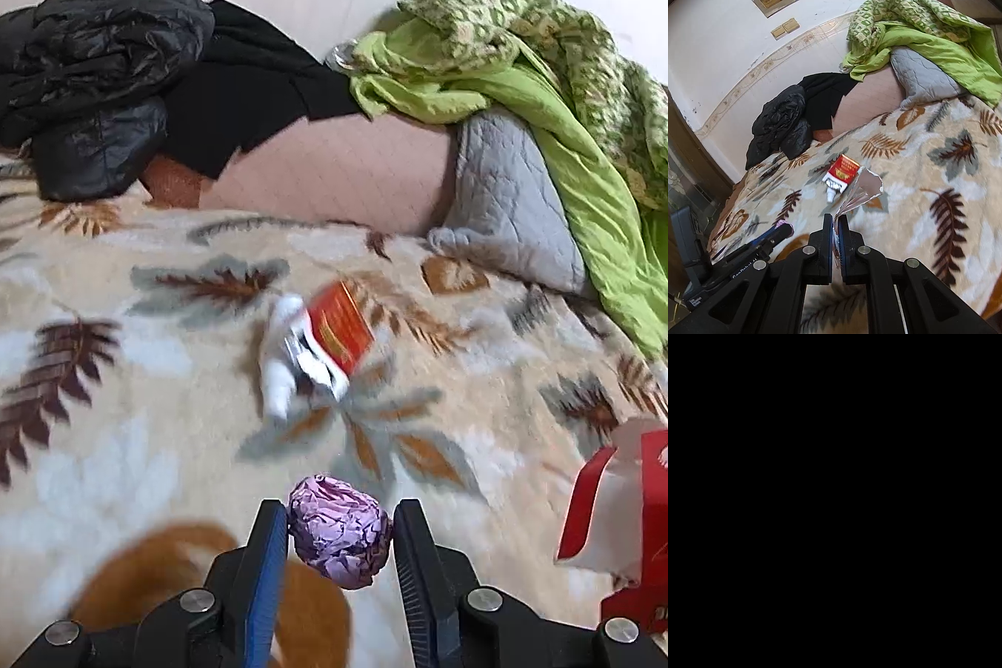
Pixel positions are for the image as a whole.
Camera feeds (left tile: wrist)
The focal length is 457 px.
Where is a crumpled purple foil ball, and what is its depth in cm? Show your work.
Pixel: (340, 540)
Edges: (288, 498), (386, 561)
Size in the image = sqrt((386 - 288)^2 + (561 - 498)^2) = 117 px
Actual size ≈ 3.1 cm
Distance = focal length * actual size / size in the image = 457 * 3.1 / 117 = 12.1 cm
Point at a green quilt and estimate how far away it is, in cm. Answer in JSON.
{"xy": [588, 125], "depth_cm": 64.7}
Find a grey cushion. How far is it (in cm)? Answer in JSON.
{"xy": [507, 214], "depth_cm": 59.9}
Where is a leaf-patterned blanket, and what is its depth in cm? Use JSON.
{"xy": [11, 422], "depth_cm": 20.0}
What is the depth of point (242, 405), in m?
0.272
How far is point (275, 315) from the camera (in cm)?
30.7
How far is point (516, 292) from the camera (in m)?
0.618
